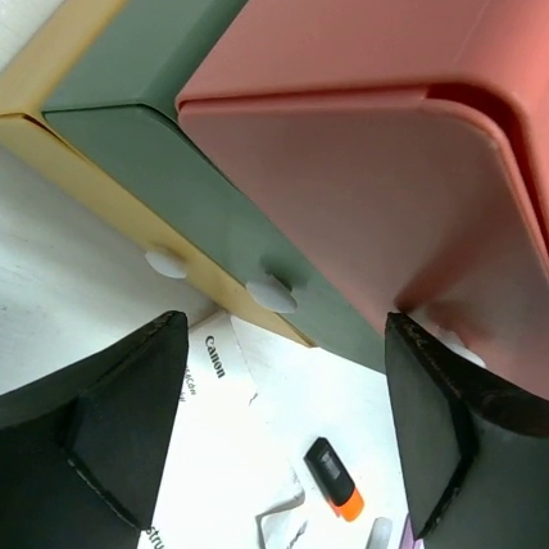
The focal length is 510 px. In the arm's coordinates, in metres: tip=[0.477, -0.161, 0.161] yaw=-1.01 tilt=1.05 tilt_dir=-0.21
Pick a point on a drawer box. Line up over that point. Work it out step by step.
Drawer box: at (489, 123)
Where the gripper would land: (59, 259)
Gap right in the picture: about -0.039 m (as if seen from straight overhead; perspective puts the point's pixel right of the landing spot)
Gap up in the picture: about 0.052 m
Picture right, in the arm's axes = (cos(yaw), sin(yaw)) = (cos(-1.01), sin(-1.01)) = (0.532, -0.847)
Picture up, in the arm's axes = (-sin(yaw), cos(yaw)) = (0.847, 0.532)
Move = gap right * picture right + gap up * picture up = -0.039 * (0.532, -0.847) + 0.052 * (0.847, 0.532) = (0.023, 0.061) m
Goal = tip + move = (0.477, -0.161) + (0.023, 0.061) = (0.500, -0.100) m
Length of the move = sqrt(0.023^2 + 0.061^2) = 0.065 m
Already lined up (within 0.02 m)? 0.065 >= 0.02, so no
